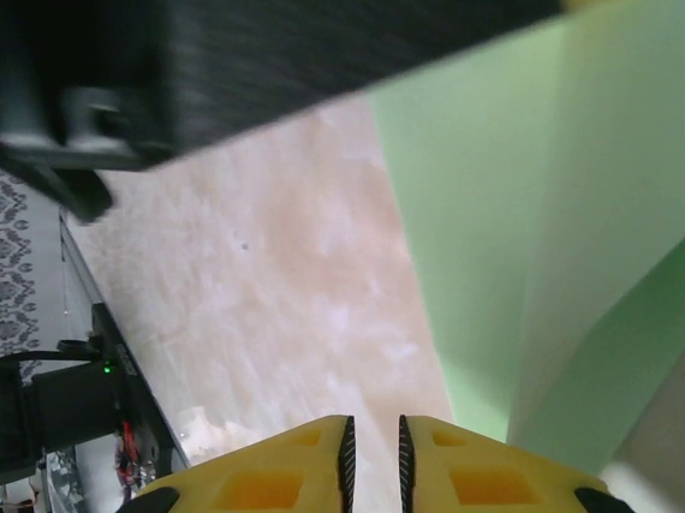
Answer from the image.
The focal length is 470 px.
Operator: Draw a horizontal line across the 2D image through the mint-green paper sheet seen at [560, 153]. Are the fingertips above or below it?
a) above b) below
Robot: b
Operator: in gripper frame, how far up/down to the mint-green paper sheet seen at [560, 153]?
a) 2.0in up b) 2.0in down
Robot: a
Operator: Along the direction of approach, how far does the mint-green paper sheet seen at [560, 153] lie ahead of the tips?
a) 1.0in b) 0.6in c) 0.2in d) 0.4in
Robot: a
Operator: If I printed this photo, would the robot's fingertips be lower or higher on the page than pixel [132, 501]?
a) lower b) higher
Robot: b
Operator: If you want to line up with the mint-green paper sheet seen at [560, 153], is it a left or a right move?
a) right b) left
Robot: a
